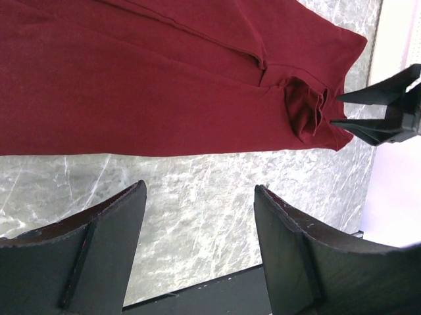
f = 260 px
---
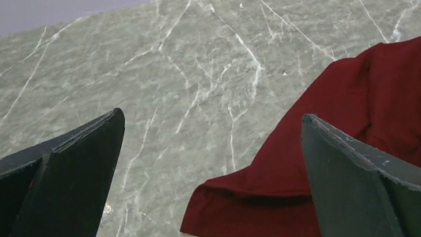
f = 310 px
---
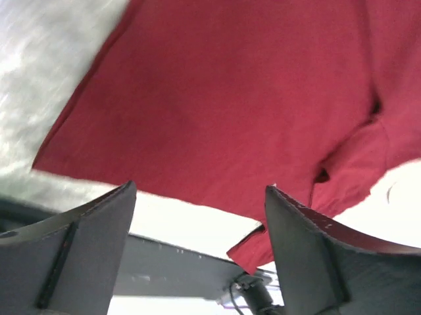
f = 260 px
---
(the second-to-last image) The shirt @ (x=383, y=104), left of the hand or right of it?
right
